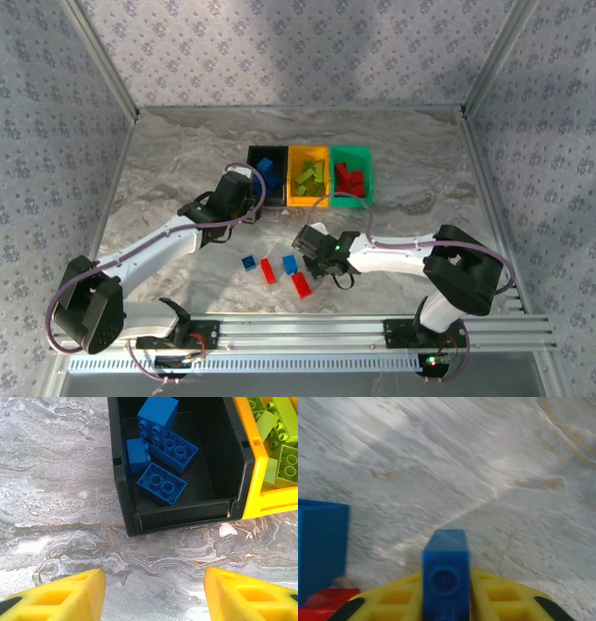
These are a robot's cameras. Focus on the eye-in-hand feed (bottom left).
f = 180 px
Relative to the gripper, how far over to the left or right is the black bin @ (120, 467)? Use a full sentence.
The TCP must translate sideways to align with the black bin @ (120, 467), by 2.8 centimeters left.
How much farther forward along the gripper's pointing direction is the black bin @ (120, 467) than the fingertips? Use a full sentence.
Along the tool axis, the black bin @ (120, 467) sits beyond the tool tip by 8.2 centimeters.
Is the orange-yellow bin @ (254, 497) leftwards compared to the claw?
No.
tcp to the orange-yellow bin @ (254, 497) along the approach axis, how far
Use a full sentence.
Looking down the gripper's axis, the fingertips are behind the orange-yellow bin @ (254, 497) by 9.4 centimeters.
